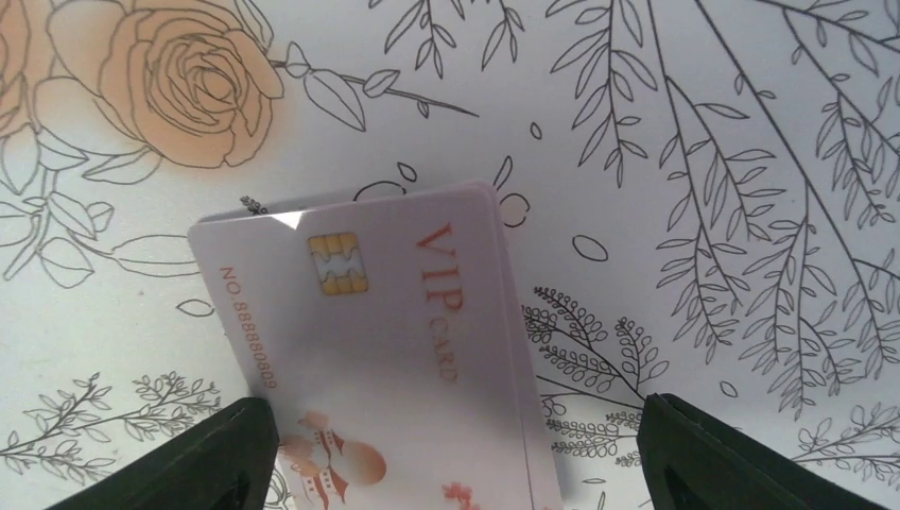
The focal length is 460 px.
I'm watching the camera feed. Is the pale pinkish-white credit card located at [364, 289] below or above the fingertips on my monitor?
Above
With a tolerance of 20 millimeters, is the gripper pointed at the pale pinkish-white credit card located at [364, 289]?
No
